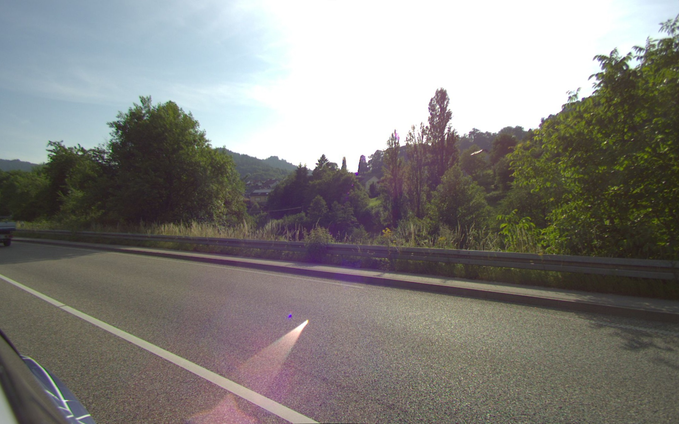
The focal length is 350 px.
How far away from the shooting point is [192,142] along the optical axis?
76.8 ft

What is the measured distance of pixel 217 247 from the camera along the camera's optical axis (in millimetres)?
14044

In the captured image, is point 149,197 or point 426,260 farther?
point 149,197

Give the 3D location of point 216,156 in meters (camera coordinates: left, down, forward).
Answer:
(8.09, -3.64, 24.18)

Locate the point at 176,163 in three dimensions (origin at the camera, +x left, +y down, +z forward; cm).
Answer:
(1018, -296, 2272)

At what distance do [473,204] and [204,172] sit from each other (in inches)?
784

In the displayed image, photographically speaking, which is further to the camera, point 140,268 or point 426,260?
point 140,268

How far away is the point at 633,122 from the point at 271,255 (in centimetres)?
994

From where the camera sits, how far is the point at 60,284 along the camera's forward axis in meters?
8.45

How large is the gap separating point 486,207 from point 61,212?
3645 centimetres

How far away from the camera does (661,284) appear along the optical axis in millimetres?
5734

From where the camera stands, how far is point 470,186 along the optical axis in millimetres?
27030

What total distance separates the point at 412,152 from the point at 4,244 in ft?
219

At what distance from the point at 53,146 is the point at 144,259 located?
39.5 m

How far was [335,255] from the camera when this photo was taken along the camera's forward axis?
1026 cm

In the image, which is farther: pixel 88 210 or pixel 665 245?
pixel 88 210

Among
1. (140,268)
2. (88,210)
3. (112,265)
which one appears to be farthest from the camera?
(88,210)

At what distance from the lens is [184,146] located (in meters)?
23.6

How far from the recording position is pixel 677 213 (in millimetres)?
7630

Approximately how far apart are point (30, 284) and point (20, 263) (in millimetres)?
6740

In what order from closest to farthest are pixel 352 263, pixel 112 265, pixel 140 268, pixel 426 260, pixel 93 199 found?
pixel 426 260, pixel 352 263, pixel 140 268, pixel 112 265, pixel 93 199

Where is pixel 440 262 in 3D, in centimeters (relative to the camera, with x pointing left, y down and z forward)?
(-250, 118, 831)

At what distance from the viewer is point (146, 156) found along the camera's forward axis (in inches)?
872
